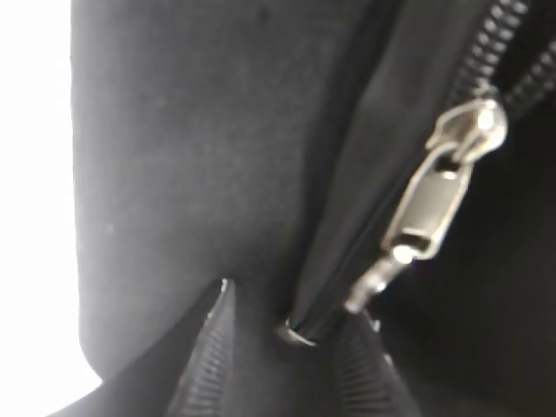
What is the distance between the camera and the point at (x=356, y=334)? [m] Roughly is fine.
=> 0.10
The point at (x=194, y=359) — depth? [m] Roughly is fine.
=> 0.08
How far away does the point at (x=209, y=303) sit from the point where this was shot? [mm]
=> 100
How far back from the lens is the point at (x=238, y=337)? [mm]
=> 127
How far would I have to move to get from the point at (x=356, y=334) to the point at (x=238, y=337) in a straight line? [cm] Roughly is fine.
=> 4
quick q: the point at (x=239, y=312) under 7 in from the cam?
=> yep
